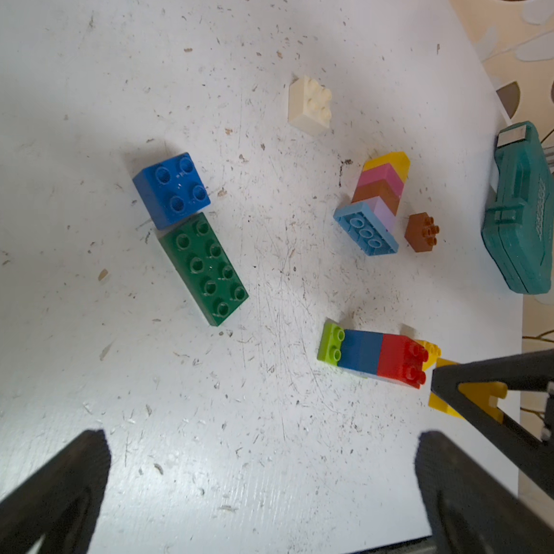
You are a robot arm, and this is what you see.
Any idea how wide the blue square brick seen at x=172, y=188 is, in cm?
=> Roughly 3.5 centimetres
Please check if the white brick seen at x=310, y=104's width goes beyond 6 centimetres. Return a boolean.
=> False
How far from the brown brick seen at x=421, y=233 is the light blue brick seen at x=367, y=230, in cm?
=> Roughly 11.2 centimetres
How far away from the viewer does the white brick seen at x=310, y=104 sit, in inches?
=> Roughly 10.1 inches
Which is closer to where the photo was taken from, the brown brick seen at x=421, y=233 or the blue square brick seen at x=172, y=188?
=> The blue square brick
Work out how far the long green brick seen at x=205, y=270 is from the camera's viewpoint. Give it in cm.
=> Roughly 20.2 centimetres
